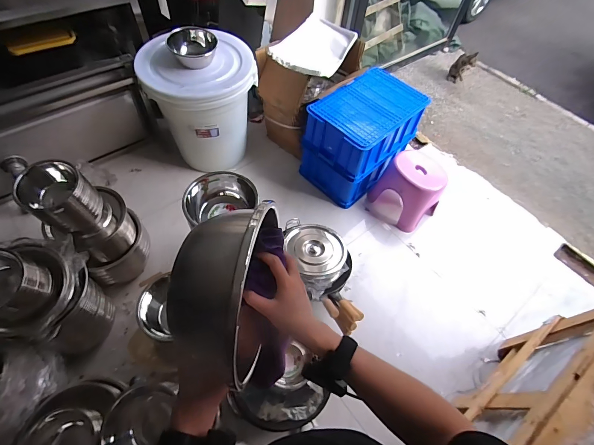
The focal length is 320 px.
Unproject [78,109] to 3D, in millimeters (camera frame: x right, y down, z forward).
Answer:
(-1155, -598, 1678)

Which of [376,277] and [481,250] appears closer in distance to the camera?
[376,277]

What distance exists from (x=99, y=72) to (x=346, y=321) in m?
1.825

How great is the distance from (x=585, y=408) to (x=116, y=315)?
1.669 metres

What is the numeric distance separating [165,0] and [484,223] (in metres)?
2.115

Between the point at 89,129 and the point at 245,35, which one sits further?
the point at 245,35

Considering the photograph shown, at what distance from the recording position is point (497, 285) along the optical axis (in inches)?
68.12

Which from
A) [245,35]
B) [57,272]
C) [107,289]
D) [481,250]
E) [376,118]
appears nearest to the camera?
[57,272]

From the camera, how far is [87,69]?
173.0 centimetres

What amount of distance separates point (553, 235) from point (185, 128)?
2133mm

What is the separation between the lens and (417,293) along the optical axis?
1.640 m

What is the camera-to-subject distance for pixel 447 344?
59.57 inches

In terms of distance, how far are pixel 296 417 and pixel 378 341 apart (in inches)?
21.22

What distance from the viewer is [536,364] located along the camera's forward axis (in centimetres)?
113.7

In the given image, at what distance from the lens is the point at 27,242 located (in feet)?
3.598

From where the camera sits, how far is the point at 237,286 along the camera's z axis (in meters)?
0.305

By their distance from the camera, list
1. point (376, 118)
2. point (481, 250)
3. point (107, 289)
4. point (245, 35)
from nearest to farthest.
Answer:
point (107, 289) → point (376, 118) → point (481, 250) → point (245, 35)

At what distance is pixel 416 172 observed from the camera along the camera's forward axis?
1.674 m

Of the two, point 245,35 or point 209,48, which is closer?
point 209,48

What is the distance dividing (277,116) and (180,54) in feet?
1.885

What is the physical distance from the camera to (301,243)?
1.439 m

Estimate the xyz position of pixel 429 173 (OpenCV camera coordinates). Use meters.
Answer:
(0.690, -0.255, 1.654)

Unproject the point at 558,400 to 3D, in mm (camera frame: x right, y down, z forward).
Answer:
(630, 429, 764)
